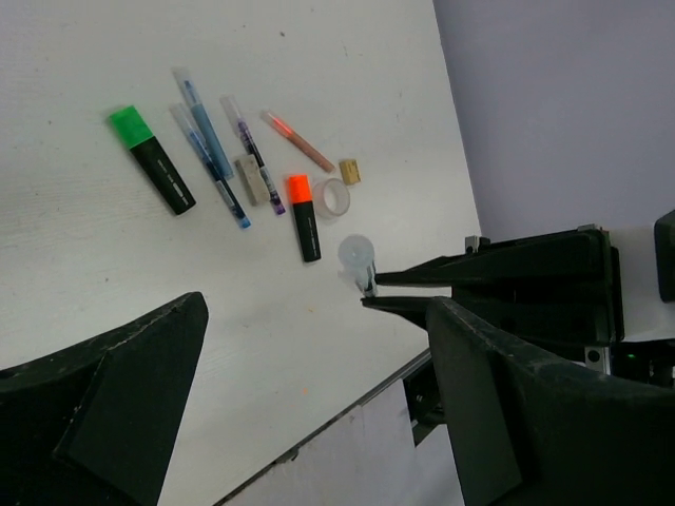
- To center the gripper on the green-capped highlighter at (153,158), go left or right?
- left
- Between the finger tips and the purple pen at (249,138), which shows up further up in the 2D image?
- the purple pen at (249,138)
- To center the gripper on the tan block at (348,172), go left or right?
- right
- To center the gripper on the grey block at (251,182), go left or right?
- left
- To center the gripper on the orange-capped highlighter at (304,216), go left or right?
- left
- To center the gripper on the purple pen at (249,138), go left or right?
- left
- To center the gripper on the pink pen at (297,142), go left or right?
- left
